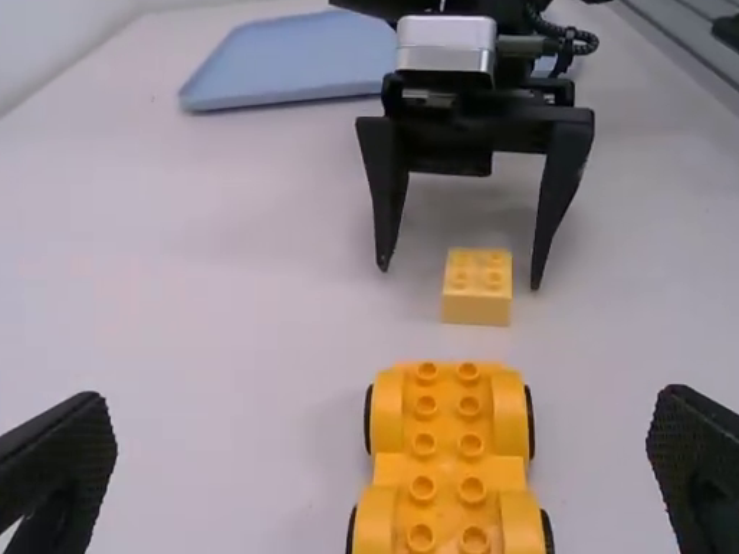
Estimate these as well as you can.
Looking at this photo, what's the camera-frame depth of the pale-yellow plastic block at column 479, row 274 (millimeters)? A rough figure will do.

~271 mm

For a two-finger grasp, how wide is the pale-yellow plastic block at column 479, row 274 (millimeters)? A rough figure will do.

~32 mm

